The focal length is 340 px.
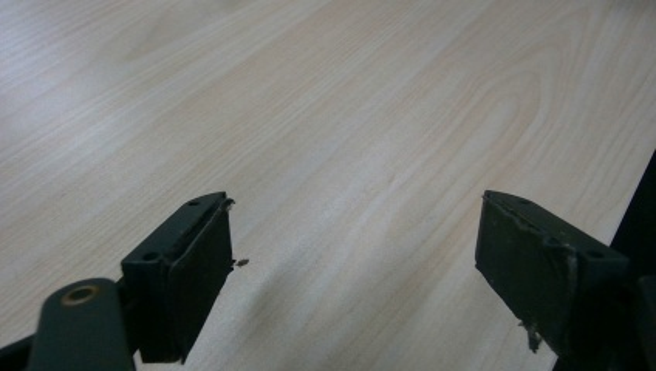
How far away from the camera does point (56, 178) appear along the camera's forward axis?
0.141m

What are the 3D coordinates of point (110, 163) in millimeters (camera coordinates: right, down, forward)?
(-94, -9, 145)

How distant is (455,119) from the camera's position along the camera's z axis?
15.5 cm

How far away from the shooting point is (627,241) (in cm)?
11.3

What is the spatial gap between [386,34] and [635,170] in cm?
13.4

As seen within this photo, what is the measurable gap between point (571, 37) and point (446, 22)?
0.225ft

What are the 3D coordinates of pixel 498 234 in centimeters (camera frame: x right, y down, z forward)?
(4.4, 1.3, 8.5)

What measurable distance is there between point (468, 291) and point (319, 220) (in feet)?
0.189

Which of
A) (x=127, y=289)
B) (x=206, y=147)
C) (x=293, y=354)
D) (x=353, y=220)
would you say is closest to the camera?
(x=127, y=289)

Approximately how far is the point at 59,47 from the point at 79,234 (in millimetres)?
130

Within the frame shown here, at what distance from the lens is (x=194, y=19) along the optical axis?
0.203 metres

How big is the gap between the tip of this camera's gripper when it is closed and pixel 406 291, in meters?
0.034

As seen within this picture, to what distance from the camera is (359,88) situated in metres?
0.167

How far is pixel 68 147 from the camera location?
0.150m

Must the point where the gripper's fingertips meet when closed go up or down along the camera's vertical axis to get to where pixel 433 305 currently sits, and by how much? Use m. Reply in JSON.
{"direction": "down", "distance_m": 0.033}

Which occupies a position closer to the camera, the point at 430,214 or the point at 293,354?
the point at 293,354

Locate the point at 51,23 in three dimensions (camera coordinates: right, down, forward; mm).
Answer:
(-167, -98, 203)

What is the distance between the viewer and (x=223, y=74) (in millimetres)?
175

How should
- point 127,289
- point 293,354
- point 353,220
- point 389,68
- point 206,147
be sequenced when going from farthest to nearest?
point 389,68
point 206,147
point 353,220
point 293,354
point 127,289

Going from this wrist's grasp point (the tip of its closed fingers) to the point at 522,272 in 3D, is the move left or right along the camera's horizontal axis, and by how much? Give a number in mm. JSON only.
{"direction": "right", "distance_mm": 34}

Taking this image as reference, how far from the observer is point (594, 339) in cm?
6.4

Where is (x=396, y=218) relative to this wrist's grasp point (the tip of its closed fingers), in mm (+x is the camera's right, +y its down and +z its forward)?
(16, 6, 16)

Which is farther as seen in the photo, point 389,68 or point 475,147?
point 389,68

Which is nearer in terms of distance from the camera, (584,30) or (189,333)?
(189,333)

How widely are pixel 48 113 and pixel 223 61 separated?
8.8 centimetres

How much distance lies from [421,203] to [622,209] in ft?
0.253

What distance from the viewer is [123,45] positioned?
0.622 feet
